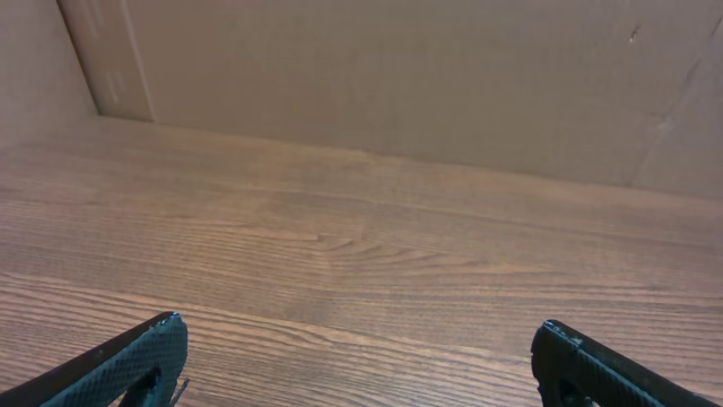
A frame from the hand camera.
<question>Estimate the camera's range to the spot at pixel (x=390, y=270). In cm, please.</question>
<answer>Along the camera's viewing axis, the spot at pixel (x=390, y=270) is 36.5 centimetres out.</answer>
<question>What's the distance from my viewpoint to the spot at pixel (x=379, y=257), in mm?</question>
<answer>The z-distance from the camera to the spot at pixel (x=379, y=257) is 382 millimetres.</answer>
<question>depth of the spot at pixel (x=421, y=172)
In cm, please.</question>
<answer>Measured from the camera, the spot at pixel (x=421, y=172) is 56.2 centimetres away.</answer>
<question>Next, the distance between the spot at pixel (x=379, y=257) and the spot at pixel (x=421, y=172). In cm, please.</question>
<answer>The distance of the spot at pixel (x=379, y=257) from the spot at pixel (x=421, y=172) is about 22.0 centimetres.</answer>
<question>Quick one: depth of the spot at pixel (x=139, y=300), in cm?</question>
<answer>The camera is separated from the spot at pixel (x=139, y=300) by 30.5 centimetres.</answer>
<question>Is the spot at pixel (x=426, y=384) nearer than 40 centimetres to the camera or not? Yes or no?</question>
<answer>yes</answer>
